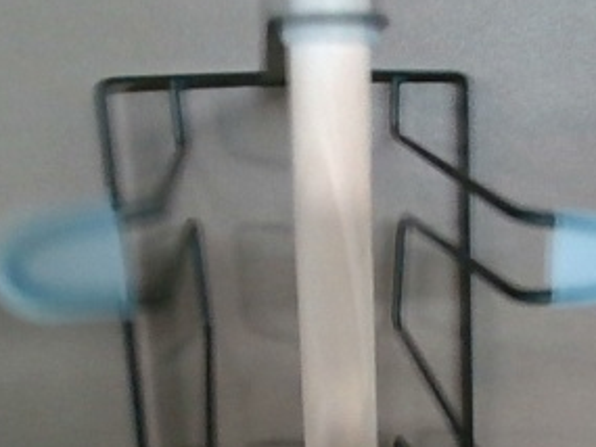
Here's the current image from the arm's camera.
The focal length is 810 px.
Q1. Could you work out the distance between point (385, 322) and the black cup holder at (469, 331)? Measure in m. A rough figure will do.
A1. 0.03

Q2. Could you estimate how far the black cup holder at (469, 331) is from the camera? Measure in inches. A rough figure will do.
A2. 13

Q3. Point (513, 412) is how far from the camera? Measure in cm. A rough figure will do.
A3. 33

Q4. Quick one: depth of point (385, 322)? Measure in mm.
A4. 321

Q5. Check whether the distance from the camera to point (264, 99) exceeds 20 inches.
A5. No.

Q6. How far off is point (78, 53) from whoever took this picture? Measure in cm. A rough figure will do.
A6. 31

